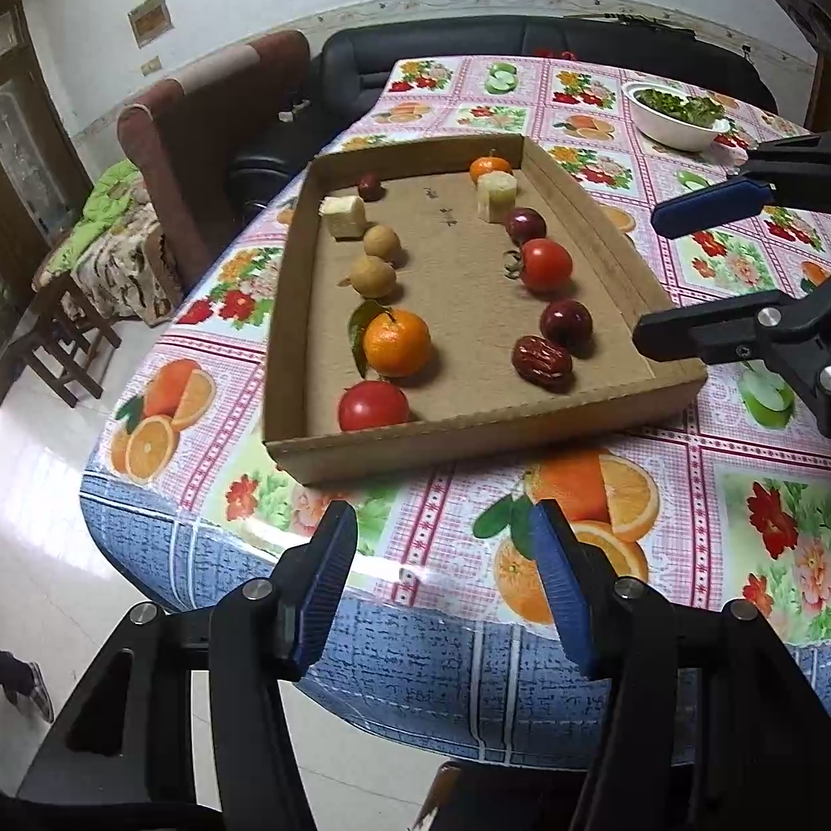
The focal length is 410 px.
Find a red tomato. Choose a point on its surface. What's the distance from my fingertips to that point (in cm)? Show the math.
Where the fingertips would meet: pixel (441, 510), depth ≈ 13.1 cm
Red tomato: pixel (368, 403), depth ≈ 17.2 cm
Forward = object depth - fingertip depth = 17.2 - 13.1 = 4.1 cm
Right of the fingertips ≈ -3.1 cm
Down from the fingertips ≈ -3.5 cm
Straight-line distance = √(forward² + right² + down²) = √(4.1² + (-3.1)² + (-3.5)²) = 6.2 cm
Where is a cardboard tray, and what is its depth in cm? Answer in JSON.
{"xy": [637, 385], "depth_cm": 15.9}
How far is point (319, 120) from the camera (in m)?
1.227
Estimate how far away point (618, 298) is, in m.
0.235
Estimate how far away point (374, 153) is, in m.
0.323
